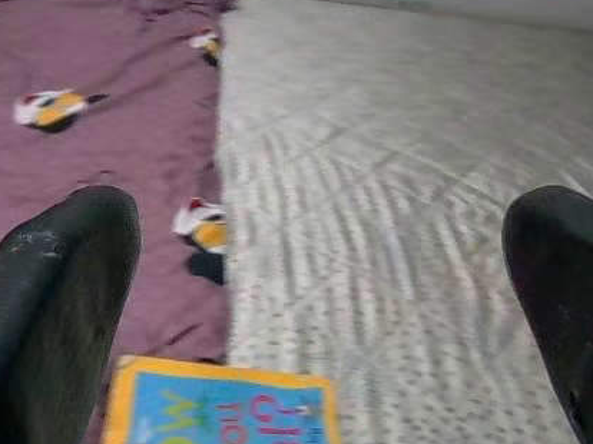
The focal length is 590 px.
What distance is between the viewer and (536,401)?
1.817 ft

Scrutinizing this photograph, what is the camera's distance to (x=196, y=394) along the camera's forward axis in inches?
18.48

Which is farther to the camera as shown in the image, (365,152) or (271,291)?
(365,152)

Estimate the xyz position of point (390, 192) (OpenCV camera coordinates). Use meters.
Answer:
(0.126, -0.040, 0.789)

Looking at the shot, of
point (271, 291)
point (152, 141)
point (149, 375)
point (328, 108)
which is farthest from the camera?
point (328, 108)

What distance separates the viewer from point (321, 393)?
505 millimetres

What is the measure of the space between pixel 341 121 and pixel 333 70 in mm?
200

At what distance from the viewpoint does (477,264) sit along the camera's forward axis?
27.52 inches

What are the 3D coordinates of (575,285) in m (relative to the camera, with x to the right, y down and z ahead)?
(0.038, 0.009, 0.081)

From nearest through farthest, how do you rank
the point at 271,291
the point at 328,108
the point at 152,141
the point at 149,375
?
1. the point at 149,375
2. the point at 271,291
3. the point at 152,141
4. the point at 328,108

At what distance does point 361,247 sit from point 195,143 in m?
0.266

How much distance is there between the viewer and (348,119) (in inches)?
36.80

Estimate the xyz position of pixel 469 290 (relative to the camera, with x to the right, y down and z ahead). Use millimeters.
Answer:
(193, 76, 662)

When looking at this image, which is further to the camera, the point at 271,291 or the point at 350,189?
the point at 350,189

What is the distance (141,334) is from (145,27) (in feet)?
2.292

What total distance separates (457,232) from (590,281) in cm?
68.5

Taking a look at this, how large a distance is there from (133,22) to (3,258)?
3.468 ft

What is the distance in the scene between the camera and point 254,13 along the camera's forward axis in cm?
126.5

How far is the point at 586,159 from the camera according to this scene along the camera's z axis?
0.951 metres

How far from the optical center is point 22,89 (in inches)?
32.50

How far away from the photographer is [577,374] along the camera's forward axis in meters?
0.081

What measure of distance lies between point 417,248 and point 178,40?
584 mm
